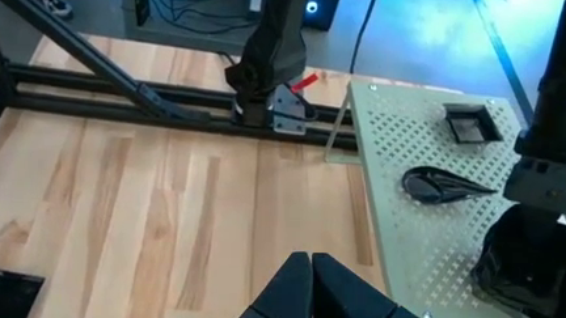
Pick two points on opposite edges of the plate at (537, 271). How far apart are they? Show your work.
Actual span: about 9.0 cm
Edges: (521, 314), (562, 223)
Span in the image = sqrt((562 - 521)^2 + (314 - 223)^2) = 100 px
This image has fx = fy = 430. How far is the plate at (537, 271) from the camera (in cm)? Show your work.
Distance = focal length * actual span / span in the image = 430 * 9.0 / 100 = 38.7 cm
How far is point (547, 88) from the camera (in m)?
0.307
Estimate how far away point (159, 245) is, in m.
0.538
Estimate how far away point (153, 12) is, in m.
1.906
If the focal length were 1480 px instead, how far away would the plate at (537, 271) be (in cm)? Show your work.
Distance = focal length * actual span / span in the image = 1480 * 9.0 / 100 = 133.2 cm
